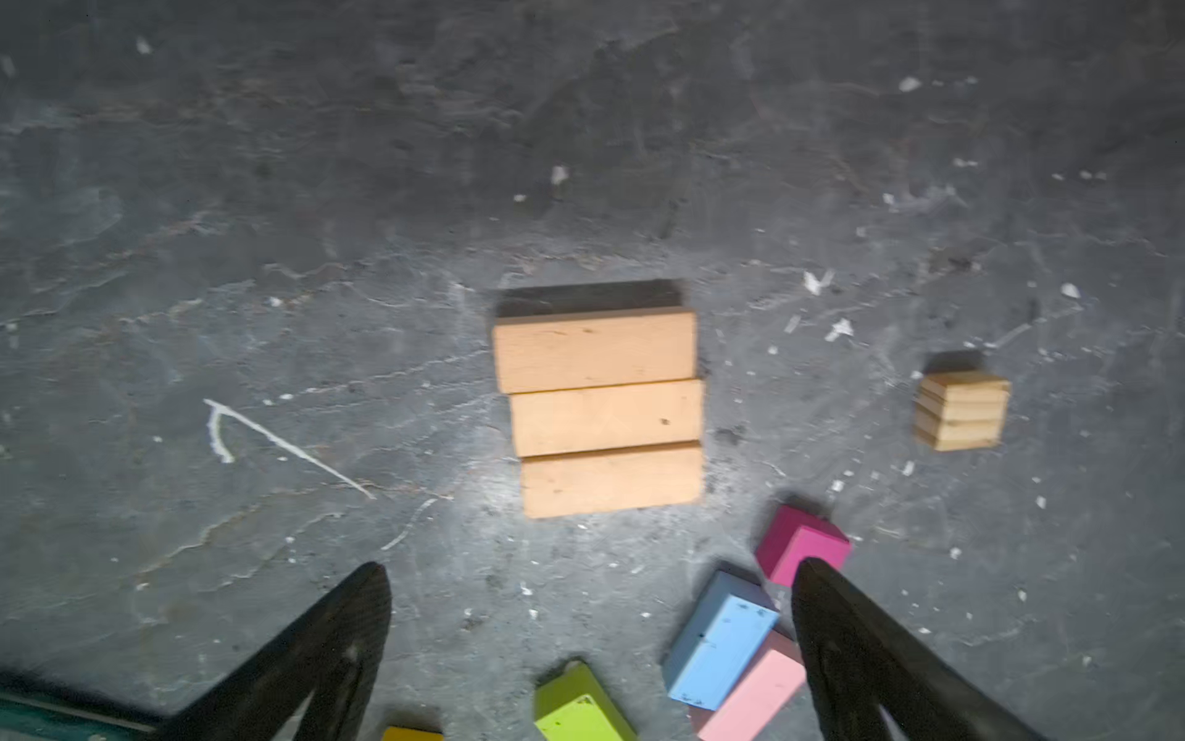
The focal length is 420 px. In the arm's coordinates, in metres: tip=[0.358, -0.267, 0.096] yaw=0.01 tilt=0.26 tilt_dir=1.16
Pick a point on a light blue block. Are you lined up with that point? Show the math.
Light blue block: at (734, 615)
Going straight down, the gripper lands at: (567, 445)
Error right in the picture ≈ 0.076 m
Error up in the picture ≈ -0.085 m
Picture right, in the arm's axes = (cos(yaw), sin(yaw)) = (cos(0.01), sin(0.01)) = (1.000, 0.010)
Picture up, in the arm's axes = (-sin(yaw), cos(yaw)) = (-0.010, 1.000)
Move = error right * picture right + error up * picture up = 0.076 * (1.000, 0.010) + (-0.085) * (-0.010, 1.000) = (0.077, -0.084) m
Target = tip + move = (0.358, -0.267) + (0.077, -0.084) = (0.435, -0.351) m
Length of the move = sqrt(0.077^2 + (-0.084)^2) = 0.114 m
Lined up (within 0.02 m)? 0.114 >= 0.02, so no
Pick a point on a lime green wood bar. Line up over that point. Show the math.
Lime green wood bar: at (577, 714)
Going straight down, the gripper lands at: (567, 445)
Error right in the picture ≈ 0.004 m
Error up in the picture ≈ -0.131 m
Picture right, in the arm's axes = (cos(yaw), sin(yaw)) = (cos(0.01), sin(0.01)) = (1.000, 0.010)
Picture up, in the arm's axes = (-sin(yaw), cos(yaw)) = (-0.010, 1.000)
Move = error right * picture right + error up * picture up = 0.004 * (1.000, 0.010) + (-0.131) * (-0.010, 1.000) = (0.005, -0.131) m
Target = tip + move = (0.358, -0.267) + (0.005, -0.131) = (0.363, -0.398) m
Length of the move = sqrt(0.005^2 + (-0.131)^2) = 0.131 m
Already lined up (within 0.02 m)? 0.131 >= 0.02, so no
